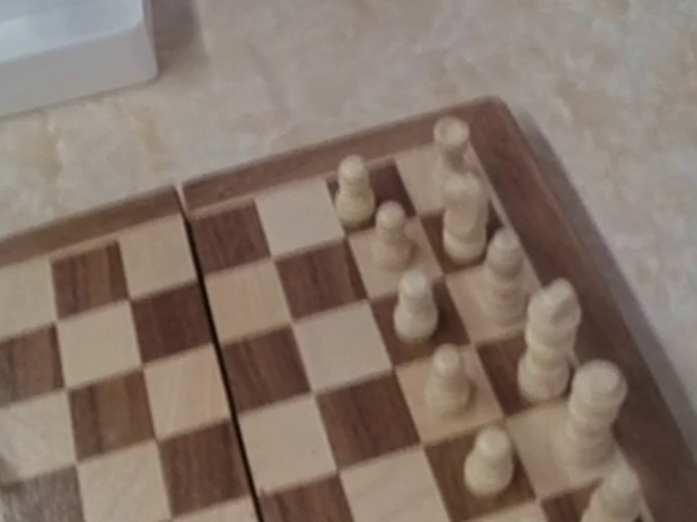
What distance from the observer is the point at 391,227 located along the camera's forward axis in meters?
0.34

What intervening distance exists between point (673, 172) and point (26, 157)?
303mm

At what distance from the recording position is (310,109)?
17.42 inches

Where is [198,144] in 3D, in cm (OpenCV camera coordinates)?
(-7.0, -5.5, 43.6)

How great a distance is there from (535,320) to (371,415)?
0.232ft

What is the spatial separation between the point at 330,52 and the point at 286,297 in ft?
0.53

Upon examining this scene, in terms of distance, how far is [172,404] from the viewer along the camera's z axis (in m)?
0.33

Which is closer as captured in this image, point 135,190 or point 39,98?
point 135,190

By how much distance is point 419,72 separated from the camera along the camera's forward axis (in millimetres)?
450

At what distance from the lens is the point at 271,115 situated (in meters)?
0.44

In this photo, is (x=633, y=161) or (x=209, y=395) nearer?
(x=209, y=395)

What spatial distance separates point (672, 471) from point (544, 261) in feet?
0.30

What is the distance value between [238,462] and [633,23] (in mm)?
297

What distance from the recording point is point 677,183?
0.40 m

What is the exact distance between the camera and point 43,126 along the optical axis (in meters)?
0.45

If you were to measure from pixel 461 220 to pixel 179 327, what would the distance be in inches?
4.41

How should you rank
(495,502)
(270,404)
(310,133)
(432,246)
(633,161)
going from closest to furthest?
(495,502), (270,404), (432,246), (633,161), (310,133)

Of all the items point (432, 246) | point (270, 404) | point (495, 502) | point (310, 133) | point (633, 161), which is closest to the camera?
point (495, 502)

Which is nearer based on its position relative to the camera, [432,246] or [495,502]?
[495,502]

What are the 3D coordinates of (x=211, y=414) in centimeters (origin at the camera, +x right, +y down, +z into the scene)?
(-4.8, 5.4, 32.8)

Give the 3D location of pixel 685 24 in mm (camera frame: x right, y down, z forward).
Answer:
(170, -119, 454)

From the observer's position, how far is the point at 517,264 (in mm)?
313

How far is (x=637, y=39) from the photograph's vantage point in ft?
1.48
